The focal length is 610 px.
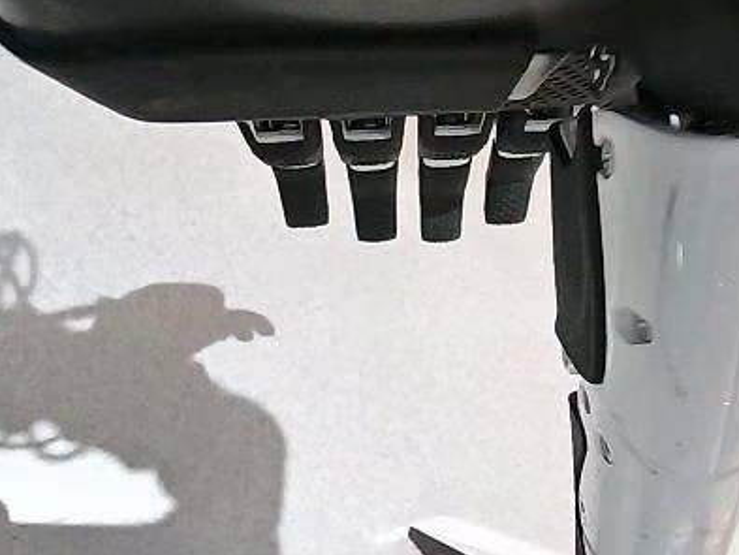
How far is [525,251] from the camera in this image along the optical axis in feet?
2.441

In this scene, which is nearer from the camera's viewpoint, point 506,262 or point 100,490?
point 100,490

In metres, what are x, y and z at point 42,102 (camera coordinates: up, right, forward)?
(0.155, -0.288, 0.559)

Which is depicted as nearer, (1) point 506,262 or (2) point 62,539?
(2) point 62,539

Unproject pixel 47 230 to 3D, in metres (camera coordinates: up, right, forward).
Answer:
(0.039, -0.268, 0.528)

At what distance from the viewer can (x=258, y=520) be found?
1.727ft

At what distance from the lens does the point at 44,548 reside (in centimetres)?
46.3

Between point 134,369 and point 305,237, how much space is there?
0.668ft

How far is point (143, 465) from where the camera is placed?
50.5 cm

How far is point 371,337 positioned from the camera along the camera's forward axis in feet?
2.048

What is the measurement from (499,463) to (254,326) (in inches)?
11.51

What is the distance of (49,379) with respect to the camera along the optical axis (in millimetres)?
497

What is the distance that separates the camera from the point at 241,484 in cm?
53.0

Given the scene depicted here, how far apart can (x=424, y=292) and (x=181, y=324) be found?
0.254m

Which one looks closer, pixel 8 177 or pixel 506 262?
pixel 8 177

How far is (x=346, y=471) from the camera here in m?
0.571

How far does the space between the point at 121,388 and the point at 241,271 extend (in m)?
0.146

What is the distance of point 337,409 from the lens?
1.920 ft

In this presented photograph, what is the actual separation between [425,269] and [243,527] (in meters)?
0.316

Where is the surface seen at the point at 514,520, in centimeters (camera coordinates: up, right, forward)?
(-25.0, 14.9, 62.1)

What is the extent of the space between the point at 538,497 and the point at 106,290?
0.473m
